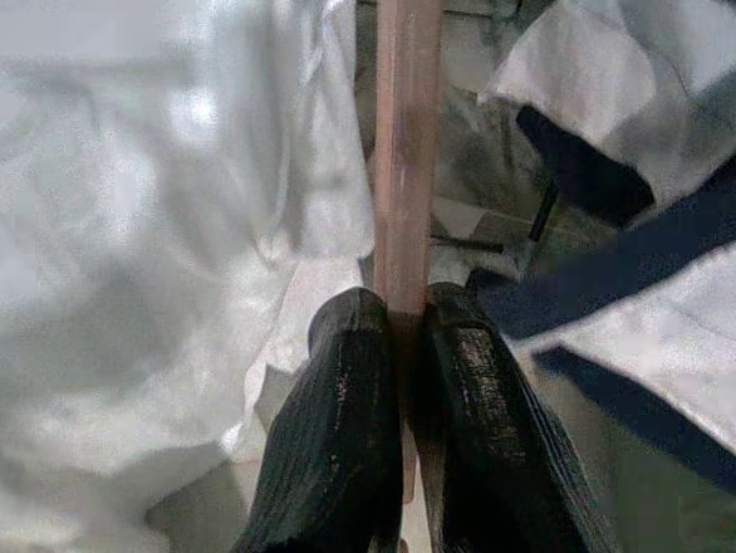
The distance from the camera to pixel <519, 246> is 90 cm.
Pixel <339, 153> lies at roughly 41 cm from the camera.
Seen from the camera, pixel <329, 74> lies at a depth of 34 cm.
The depth of pixel <251, 158> is 33 cm.
